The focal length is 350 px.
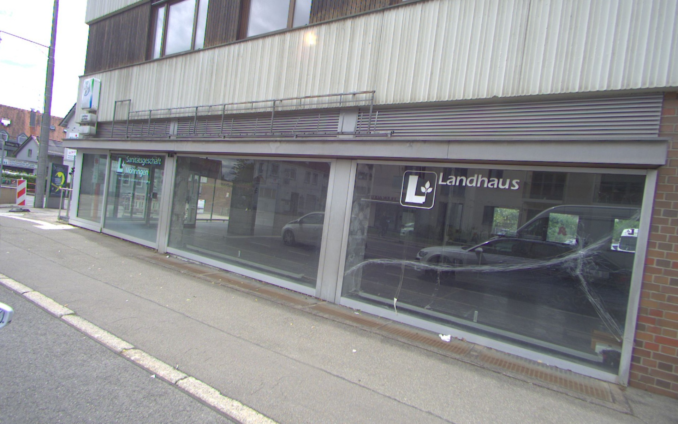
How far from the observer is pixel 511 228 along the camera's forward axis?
46.2 feet

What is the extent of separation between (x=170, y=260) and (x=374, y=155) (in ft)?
17.3

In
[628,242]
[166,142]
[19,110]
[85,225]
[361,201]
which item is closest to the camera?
[361,201]

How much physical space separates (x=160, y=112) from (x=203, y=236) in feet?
14.3

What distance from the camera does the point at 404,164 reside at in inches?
201

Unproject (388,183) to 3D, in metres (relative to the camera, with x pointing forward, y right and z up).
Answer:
(17.74, 2.46, 1.88)

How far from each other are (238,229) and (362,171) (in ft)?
28.8

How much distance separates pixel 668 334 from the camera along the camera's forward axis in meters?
3.53

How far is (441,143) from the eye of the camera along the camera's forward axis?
4.48 metres

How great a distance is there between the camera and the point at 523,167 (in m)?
4.30

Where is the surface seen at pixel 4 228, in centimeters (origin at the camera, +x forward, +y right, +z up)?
(945, -911, -17)

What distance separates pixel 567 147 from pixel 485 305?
3492 millimetres

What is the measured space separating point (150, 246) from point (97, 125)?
4.50 m

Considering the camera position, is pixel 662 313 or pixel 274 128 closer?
pixel 662 313

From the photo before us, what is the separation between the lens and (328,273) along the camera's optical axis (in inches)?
225

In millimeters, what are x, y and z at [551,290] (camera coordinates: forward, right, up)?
(9267, 5597, -1771)

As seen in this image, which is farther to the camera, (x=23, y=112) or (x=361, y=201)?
(x=23, y=112)

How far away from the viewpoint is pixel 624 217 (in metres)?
12.2

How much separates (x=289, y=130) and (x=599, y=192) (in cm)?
1203

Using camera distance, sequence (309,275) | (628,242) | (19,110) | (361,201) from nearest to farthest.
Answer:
(361,201) → (309,275) → (628,242) → (19,110)

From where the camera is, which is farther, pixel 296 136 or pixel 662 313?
pixel 296 136

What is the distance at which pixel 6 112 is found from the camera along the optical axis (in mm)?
62126

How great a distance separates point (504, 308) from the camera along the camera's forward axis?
6366mm
